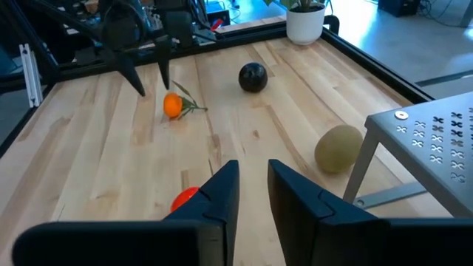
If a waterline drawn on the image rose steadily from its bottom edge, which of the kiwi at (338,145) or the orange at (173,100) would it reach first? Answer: The kiwi.
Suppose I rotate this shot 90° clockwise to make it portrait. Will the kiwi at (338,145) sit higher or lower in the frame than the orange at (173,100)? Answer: Lower.
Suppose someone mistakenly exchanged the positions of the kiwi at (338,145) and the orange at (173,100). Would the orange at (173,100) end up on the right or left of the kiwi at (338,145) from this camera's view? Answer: Right.
